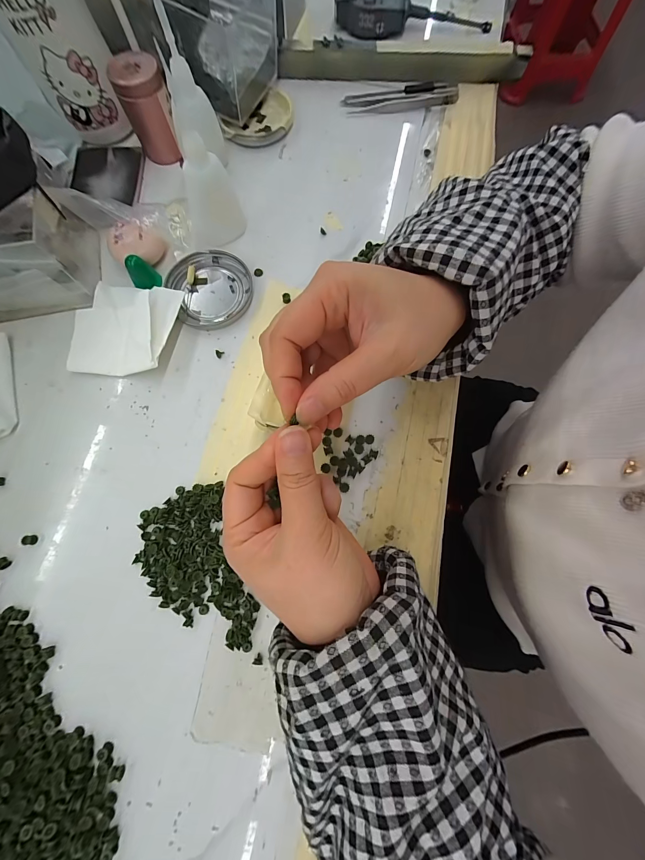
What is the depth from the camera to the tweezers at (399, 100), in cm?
34.3
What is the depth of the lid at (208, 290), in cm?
28.1
